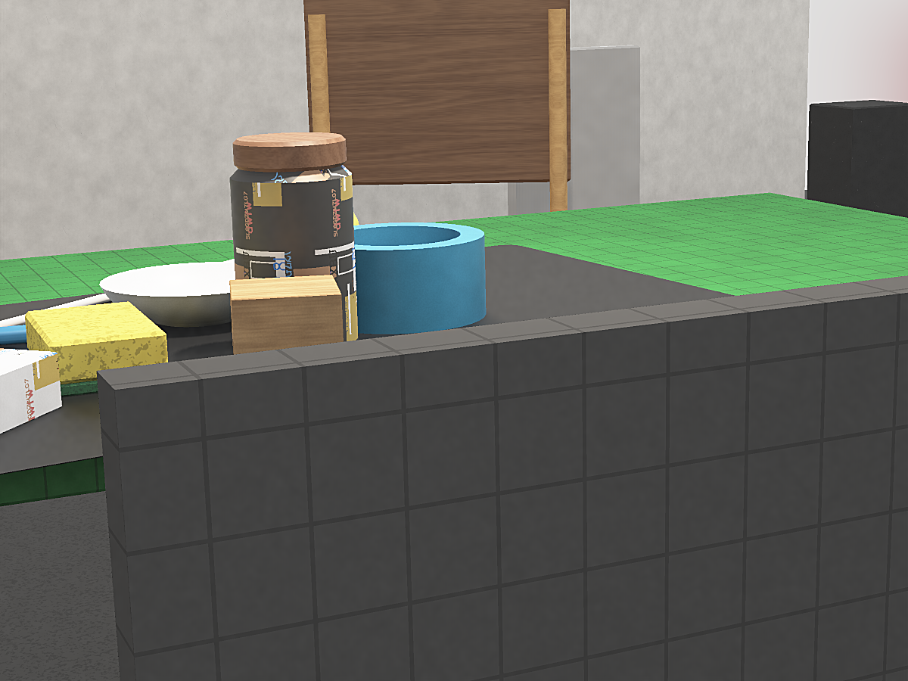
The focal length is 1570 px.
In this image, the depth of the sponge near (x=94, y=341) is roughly 76 centimetres.
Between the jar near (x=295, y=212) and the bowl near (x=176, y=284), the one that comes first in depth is the jar.
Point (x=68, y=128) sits 398 centimetres from the camera.
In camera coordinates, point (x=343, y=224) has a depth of 81 centimetres.
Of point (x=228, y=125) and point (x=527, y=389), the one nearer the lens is point (x=527, y=389).
